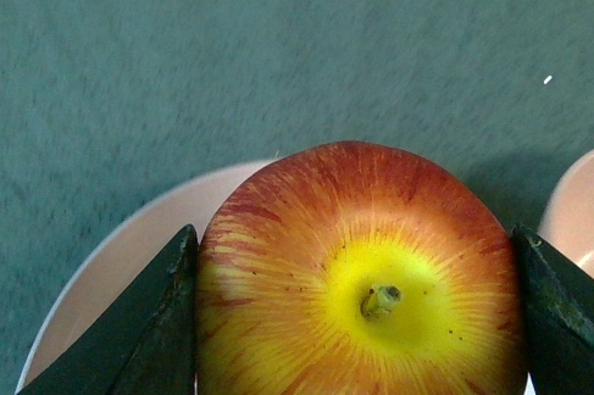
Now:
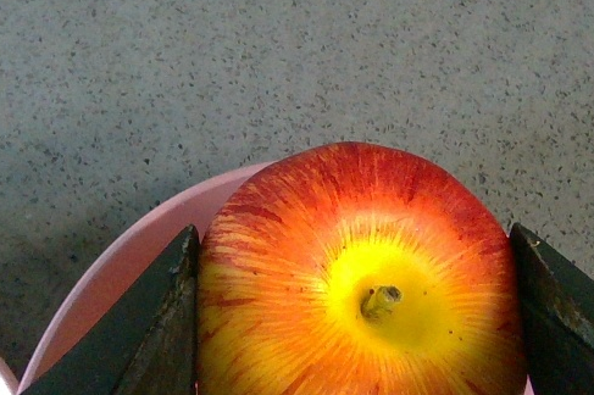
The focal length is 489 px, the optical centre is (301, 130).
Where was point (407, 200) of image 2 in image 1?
moved
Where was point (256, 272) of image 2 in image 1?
moved
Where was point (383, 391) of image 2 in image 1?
moved
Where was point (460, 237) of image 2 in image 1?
moved
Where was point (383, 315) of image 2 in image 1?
moved
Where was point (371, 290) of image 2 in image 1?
moved
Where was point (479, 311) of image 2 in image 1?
moved
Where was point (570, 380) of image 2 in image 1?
on the gripper
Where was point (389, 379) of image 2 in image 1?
moved
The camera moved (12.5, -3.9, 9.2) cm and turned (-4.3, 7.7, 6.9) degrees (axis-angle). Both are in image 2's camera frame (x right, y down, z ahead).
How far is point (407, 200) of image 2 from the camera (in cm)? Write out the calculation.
Same point in image 1: it moved, so can't triangulate
Estimated depth ~ 9.0 cm
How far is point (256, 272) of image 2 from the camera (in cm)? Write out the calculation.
Same point in image 1: it moved, so can't triangulate
Estimated depth ~ 8.3 cm
